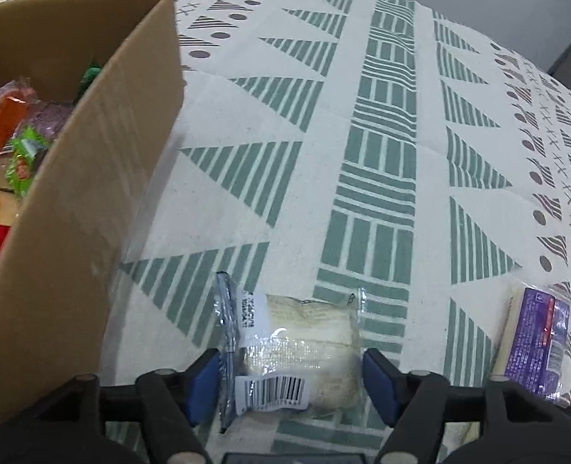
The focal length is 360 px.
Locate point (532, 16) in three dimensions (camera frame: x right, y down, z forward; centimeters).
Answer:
(97.1, -90.4, 100.1)

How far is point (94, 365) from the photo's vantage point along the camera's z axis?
12.3 cm

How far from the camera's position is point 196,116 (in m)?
0.23

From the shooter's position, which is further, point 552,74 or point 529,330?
point 552,74

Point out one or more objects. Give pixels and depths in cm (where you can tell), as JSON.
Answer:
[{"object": "open cardboard box", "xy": [69, 198], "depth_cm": 9.4}, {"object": "clear-wrapped pale sandwich snack", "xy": [297, 349]}, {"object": "tablecloth", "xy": [394, 140], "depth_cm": 26.1}]

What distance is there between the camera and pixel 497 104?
0.33m

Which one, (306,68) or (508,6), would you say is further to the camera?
(508,6)

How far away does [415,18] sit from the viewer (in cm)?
40.0

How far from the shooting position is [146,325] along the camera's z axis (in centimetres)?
16.0

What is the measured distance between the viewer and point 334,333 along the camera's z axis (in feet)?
0.46

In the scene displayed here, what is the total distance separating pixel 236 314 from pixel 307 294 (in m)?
0.06

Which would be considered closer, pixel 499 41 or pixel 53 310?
pixel 53 310

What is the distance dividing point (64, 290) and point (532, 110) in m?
0.49

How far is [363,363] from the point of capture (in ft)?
0.42

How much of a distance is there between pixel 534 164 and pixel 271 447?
0.34 m

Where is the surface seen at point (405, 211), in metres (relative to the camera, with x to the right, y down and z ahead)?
(0.078, -0.014, 0.227)

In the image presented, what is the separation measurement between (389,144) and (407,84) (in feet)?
0.32

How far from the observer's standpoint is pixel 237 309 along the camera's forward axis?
0.458ft
